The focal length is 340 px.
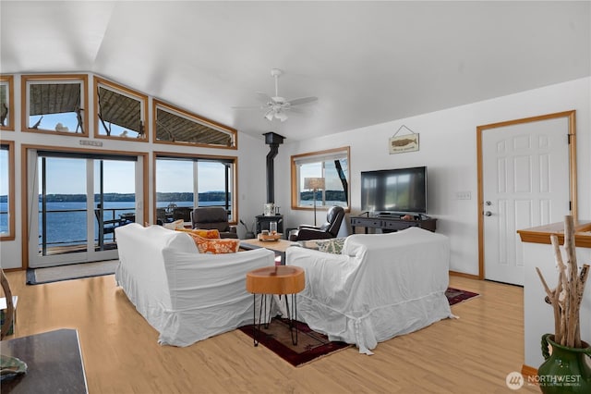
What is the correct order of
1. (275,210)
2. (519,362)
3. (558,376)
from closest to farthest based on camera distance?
(558,376), (519,362), (275,210)

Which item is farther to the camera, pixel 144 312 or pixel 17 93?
pixel 17 93

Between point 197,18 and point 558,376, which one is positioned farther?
point 197,18

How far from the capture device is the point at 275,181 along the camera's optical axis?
820 centimetres

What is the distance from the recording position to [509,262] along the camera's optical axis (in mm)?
4301

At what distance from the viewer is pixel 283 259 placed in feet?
13.5

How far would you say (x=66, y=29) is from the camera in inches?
171

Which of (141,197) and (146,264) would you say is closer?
(146,264)

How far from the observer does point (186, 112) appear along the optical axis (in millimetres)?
7195

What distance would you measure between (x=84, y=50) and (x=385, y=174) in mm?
4869

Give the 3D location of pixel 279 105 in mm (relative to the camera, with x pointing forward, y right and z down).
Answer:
(4387, -206, -1157)

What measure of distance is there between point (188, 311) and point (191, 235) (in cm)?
74

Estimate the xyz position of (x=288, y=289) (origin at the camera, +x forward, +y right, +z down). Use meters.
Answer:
(2.54, -0.05, 0.68)

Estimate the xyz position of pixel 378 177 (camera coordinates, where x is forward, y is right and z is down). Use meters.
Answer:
(5.62, 1.35, -0.32)

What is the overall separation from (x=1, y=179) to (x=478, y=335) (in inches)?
272

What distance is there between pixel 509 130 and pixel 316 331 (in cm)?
348

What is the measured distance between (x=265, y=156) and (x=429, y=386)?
21.9 feet

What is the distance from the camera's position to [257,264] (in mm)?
3082

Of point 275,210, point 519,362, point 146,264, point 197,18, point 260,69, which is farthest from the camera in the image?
point 275,210

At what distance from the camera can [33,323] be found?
125 inches

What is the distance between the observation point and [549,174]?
3926 millimetres

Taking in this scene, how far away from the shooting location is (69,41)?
15.3ft

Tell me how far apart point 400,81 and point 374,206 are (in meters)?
2.06
